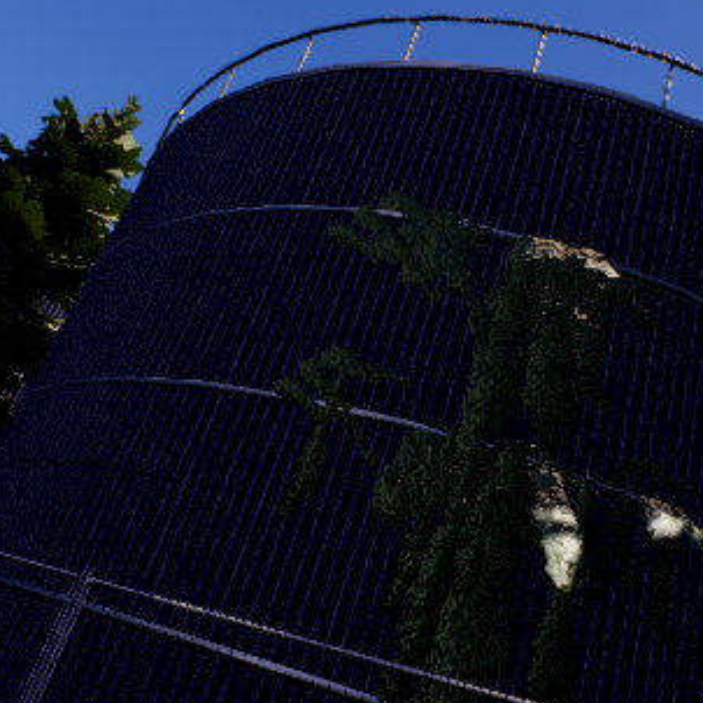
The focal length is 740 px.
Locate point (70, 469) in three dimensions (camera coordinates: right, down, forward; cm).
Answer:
(-393, 164, 1030)

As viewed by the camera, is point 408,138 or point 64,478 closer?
point 64,478

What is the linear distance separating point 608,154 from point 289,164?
4.80 meters

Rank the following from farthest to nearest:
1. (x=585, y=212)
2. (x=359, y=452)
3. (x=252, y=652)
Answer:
(x=585, y=212), (x=359, y=452), (x=252, y=652)

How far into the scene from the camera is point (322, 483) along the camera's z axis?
348 inches

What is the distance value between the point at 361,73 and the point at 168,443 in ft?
22.7

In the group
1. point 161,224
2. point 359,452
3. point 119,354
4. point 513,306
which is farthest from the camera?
point 161,224

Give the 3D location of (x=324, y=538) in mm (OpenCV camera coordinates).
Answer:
(-313, 2157, 8486)

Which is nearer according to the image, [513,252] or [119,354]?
[513,252]

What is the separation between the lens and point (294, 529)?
8586 mm

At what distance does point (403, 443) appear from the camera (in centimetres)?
892

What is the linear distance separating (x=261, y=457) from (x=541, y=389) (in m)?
3.53

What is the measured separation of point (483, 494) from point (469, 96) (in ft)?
21.0

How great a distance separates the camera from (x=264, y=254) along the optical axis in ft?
35.9

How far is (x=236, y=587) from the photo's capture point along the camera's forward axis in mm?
8341

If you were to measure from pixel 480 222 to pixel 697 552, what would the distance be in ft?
16.6

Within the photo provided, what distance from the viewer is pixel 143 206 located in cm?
1421

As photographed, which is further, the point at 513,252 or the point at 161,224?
the point at 161,224

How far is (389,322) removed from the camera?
32.2ft

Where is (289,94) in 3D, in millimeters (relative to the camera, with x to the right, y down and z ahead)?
(-1071, -4416, 12991)

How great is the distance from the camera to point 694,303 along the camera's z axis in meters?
10.3

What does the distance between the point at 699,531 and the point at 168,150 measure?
11.8 metres

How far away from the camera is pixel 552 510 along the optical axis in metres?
7.84
